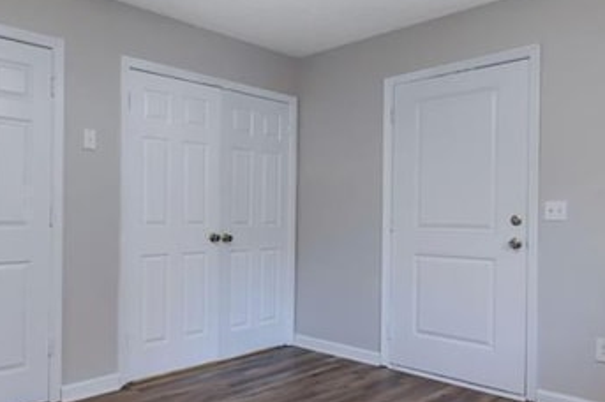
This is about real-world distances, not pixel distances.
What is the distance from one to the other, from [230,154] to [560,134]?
2.16 m

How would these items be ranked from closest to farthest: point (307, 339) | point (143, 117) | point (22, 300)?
point (22, 300) < point (143, 117) < point (307, 339)

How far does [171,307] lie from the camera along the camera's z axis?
142 inches

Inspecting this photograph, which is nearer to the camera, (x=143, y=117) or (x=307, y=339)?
(x=143, y=117)

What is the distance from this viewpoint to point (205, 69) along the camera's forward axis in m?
3.83

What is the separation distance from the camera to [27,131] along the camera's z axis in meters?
2.85

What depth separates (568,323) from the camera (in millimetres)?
3100

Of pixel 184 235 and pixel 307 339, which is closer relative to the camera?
pixel 184 235

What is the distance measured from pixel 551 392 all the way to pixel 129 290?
2573 mm

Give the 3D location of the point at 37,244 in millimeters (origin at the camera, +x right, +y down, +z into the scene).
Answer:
(-1480, 242, 2873)

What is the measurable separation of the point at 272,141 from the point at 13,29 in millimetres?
2064

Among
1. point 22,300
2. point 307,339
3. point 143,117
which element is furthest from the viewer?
point 307,339

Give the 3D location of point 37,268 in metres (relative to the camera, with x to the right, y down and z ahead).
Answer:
(-1.48, 0.38, 2.87)

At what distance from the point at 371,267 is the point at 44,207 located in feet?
7.47

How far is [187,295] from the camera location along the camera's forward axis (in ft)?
12.2

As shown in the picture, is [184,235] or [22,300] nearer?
[22,300]

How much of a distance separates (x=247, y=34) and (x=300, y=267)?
6.20 ft

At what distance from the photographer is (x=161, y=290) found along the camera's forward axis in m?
3.54

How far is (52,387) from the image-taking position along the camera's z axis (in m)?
2.91

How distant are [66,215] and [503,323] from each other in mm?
2691

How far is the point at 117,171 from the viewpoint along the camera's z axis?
3263 mm

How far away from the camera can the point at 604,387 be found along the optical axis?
117 inches

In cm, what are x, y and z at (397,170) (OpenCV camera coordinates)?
(66, -21, 388)
